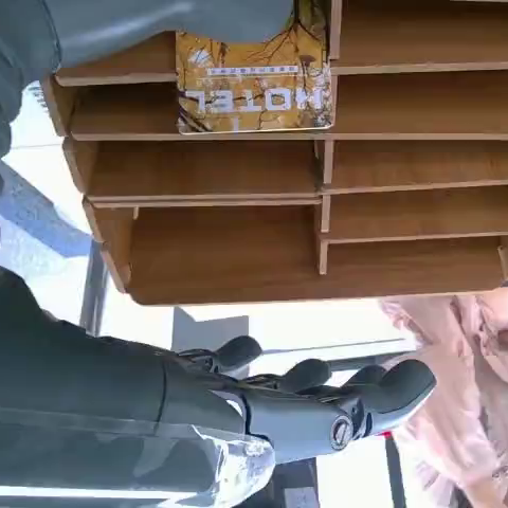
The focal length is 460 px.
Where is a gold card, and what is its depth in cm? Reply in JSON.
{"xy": [253, 79], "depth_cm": 16.0}
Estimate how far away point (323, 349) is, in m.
3.33
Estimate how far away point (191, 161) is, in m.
0.20
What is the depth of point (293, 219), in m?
0.25
